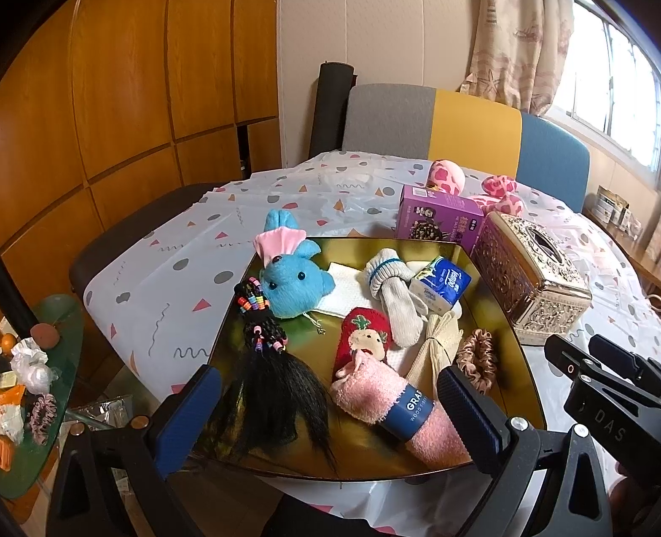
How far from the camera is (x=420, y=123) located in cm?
91.0

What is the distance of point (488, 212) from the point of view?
357 mm

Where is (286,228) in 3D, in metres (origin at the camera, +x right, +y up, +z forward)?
(-0.056, 0.051, 0.322)

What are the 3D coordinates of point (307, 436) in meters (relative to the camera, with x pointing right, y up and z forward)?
(-0.020, -0.142, 0.186)

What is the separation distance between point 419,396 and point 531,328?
0.619ft

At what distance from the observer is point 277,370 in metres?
0.196

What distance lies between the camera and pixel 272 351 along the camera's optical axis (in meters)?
0.213

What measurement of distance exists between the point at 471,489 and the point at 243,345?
269mm

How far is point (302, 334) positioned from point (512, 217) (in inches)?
13.42

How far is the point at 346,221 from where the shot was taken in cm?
49.0

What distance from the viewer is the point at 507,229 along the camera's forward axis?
0.281 m

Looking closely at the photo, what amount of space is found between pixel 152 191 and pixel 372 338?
949mm

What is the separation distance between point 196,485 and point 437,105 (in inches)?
66.88

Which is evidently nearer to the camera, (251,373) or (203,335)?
(251,373)

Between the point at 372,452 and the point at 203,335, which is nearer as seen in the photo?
the point at 372,452

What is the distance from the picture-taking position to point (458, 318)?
28.4cm

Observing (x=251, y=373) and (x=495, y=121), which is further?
(x=495, y=121)

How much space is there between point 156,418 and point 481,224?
39.1 centimetres

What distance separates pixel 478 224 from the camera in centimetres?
32.1

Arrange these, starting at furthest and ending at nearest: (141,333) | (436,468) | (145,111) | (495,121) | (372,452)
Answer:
(495,121) → (145,111) → (141,333) → (372,452) → (436,468)

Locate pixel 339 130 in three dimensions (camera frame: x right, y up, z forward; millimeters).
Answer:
(44, 669, 1126)

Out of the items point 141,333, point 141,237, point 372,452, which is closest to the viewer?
point 372,452

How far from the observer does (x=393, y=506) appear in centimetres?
13.8
